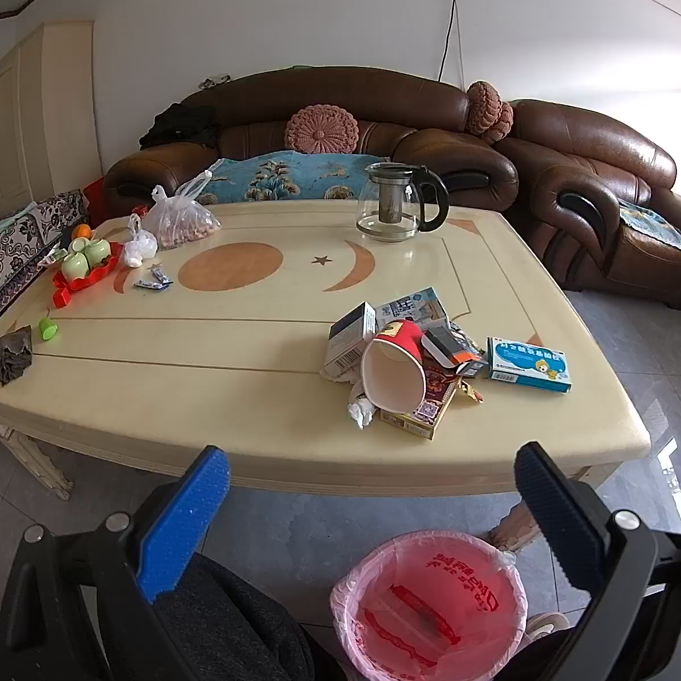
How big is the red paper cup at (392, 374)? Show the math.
Real span ≈ 8.8 cm
Opposite edges: (388, 324), (396, 412)
Span in pixels = √((396 − 388)² + (412 − 324)²) = 88 px
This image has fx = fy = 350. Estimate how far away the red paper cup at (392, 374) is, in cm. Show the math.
Distance from the camera = focal length × real span ÷ span in pixels = 350 × 8.8 ÷ 88 = 35.0 cm
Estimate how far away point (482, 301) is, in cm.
55.8
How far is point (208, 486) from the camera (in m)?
0.094
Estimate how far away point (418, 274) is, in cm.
60.9
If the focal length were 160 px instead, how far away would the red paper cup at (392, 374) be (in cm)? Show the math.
Distance from the camera = focal length × real span ÷ span in pixels = 160 × 8.8 ÷ 88 = 16.0 cm
